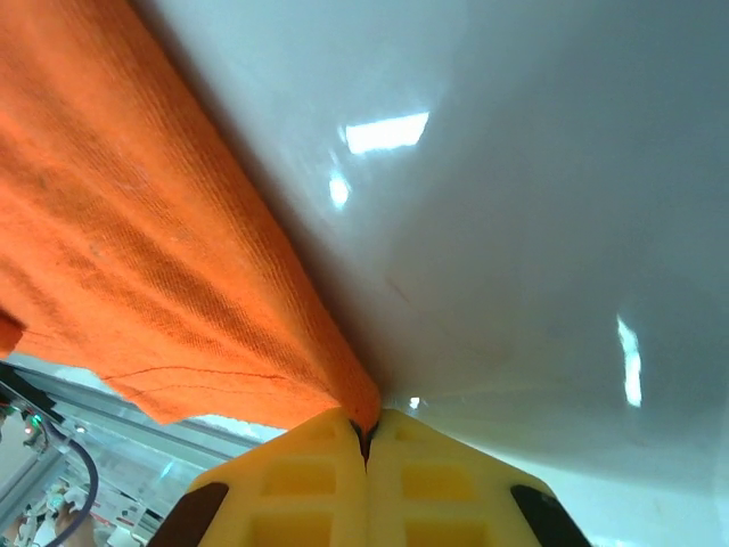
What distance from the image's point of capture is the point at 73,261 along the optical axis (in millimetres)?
115

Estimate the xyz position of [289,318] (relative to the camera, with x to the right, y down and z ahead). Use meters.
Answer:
(-0.014, 0.008, 0.084)

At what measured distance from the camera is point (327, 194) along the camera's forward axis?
0.226ft

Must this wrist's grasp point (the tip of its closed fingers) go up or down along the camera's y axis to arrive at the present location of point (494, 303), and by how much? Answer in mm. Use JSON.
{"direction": "up", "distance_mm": 29}

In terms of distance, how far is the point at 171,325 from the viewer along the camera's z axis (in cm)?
11.2

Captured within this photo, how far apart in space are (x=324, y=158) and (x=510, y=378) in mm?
49

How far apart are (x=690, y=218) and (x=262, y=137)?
0.186 feet

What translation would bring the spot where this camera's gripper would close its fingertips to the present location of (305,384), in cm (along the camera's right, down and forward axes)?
(-1.4, -0.9, 0.3)

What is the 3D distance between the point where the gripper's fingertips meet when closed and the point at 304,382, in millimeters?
17

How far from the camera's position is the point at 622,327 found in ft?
0.202

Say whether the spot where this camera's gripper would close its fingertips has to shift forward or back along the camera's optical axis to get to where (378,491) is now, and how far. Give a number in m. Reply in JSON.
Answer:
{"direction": "back", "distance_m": 0.032}

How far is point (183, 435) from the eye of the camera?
20.1cm

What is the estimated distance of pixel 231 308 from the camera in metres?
0.096

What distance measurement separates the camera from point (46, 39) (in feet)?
0.222

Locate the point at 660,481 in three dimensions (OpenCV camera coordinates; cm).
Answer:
(5.4, 3.8, 8.1)

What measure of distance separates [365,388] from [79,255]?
0.263ft

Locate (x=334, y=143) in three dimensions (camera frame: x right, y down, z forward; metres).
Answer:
(-0.004, -0.018, 0.063)

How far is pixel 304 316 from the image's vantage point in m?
0.084

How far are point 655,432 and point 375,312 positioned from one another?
0.168 ft

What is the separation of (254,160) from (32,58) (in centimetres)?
4.0

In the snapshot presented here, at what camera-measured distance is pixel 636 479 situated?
0.271 ft
